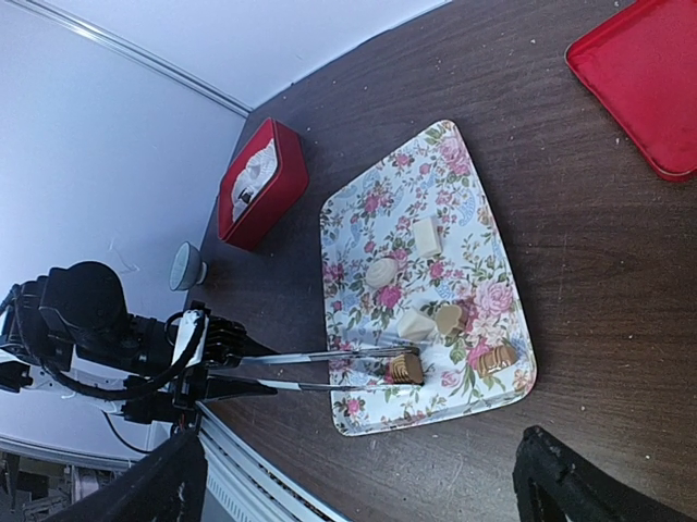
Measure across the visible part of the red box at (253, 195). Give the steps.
Physical size: about 22.2 cm
Endpoints: (221, 239), (297, 137)
Size in pixels = sqrt((297 - 221)^2 + (239 - 137)^2) = 127 px
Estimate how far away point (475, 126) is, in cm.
36.3
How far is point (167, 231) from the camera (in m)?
0.827
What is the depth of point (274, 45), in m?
0.699
